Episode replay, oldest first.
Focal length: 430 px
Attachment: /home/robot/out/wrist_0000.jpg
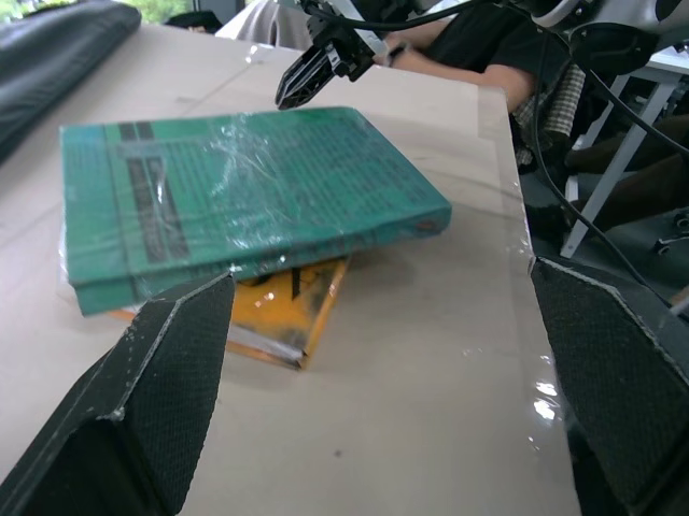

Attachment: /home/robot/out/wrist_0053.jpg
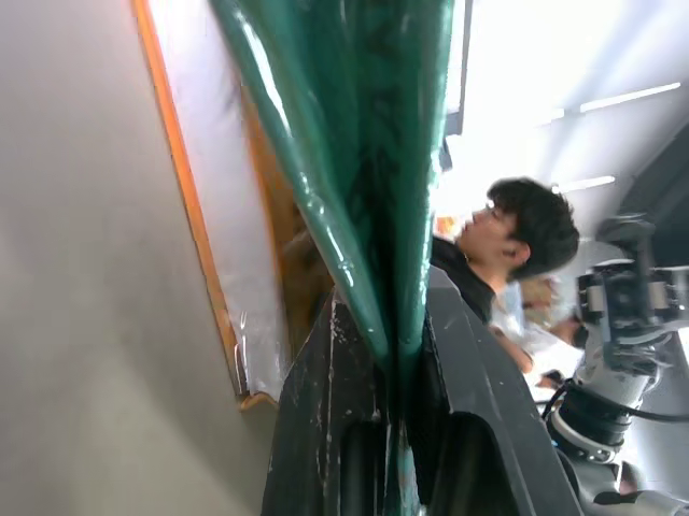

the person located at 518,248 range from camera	98.8 cm
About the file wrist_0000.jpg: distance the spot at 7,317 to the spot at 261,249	15.6 cm
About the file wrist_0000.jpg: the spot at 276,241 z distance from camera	24.7 cm
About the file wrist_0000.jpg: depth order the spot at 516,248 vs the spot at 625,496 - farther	The spot at 516,248
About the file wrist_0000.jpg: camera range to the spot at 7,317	24.5 cm
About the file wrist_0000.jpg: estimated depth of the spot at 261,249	24.1 cm
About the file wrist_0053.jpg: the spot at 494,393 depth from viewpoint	6.1 cm
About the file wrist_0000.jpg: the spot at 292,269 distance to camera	27.1 cm
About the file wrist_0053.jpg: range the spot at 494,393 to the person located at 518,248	100.5 cm
